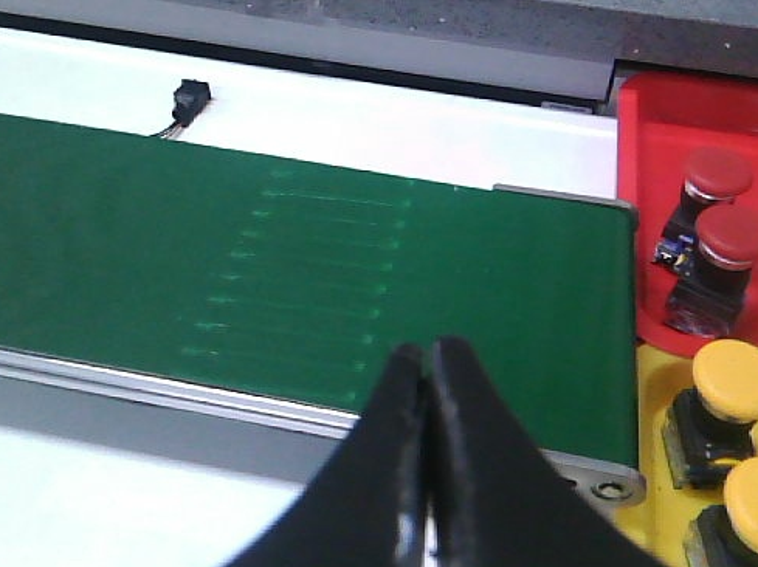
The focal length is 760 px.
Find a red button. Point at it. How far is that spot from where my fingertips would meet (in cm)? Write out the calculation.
Where the fingertips would meet: at (443, 402), depth ≈ 11.7 cm
Red button: at (720, 172), depth ≈ 42.0 cm
Forward = object depth − fingertip depth = 42.0 − 11.7 = 30.3 cm
Right of the fingertips ≈ 15.9 cm
Down from the fingertips ≈ -4.3 cm
Straight-line distance = √(forward² + right² + down²) = √(30.3² + 15.9² + (-4.3)²) = 34.5 cm
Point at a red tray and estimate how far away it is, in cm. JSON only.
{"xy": [671, 113], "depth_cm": 56.9}
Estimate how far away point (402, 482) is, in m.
0.076
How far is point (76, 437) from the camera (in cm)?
38.1
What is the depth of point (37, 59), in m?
0.616
